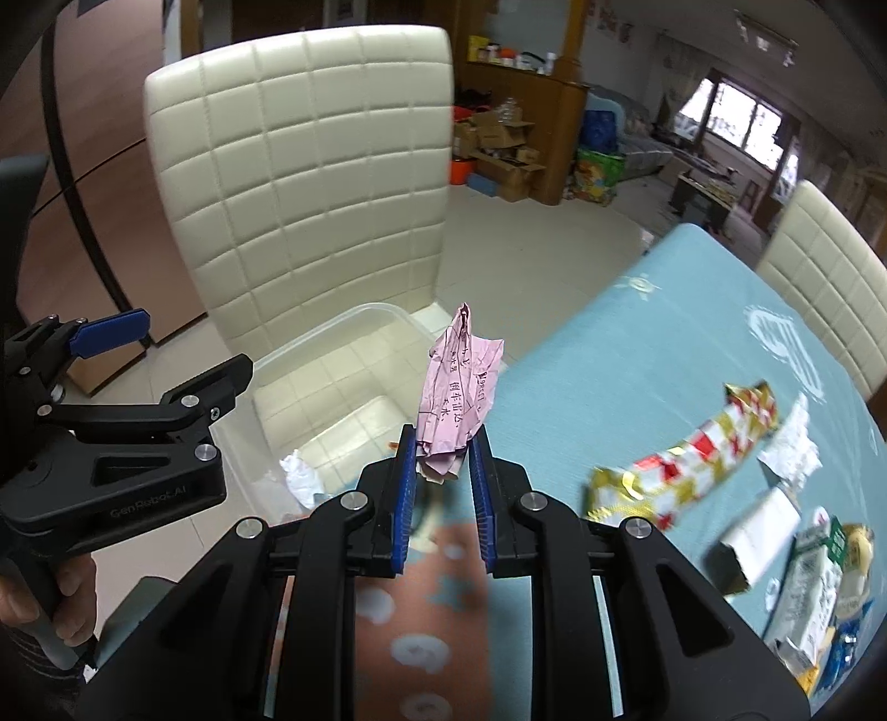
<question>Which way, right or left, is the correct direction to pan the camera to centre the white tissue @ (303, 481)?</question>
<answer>left</answer>
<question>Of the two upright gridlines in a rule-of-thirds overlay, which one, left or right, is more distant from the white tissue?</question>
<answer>right</answer>
